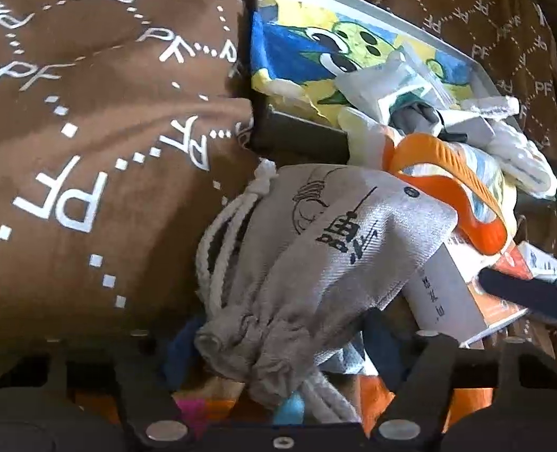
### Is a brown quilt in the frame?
yes

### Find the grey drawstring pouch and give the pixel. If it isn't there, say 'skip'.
322,259

